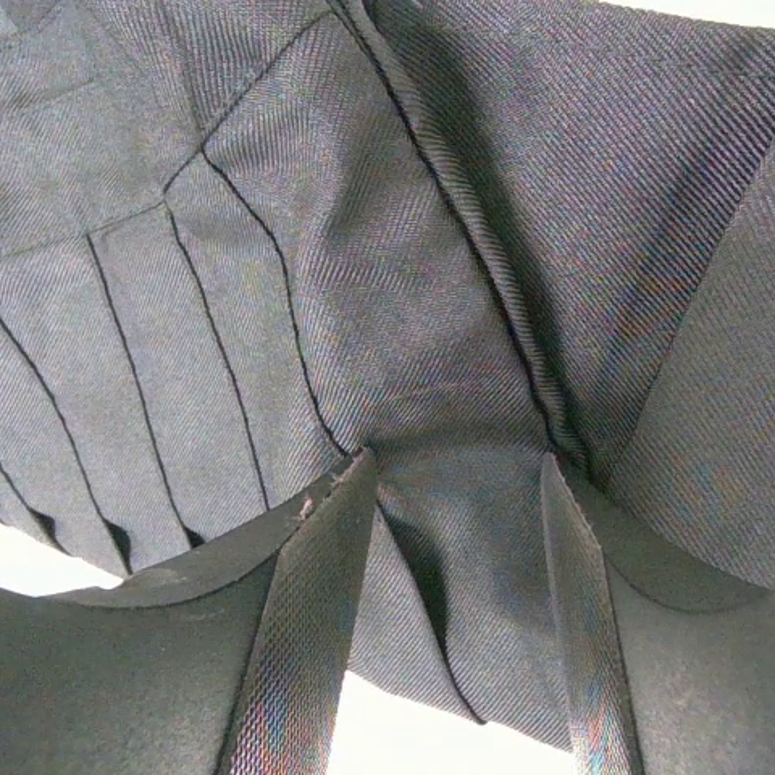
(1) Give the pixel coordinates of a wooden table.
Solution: The camera can't see the wooden table from here.
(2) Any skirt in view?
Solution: Yes
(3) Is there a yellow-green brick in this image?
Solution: No
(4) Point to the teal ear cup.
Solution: I can't answer that: there isn't a teal ear cup in the photo.
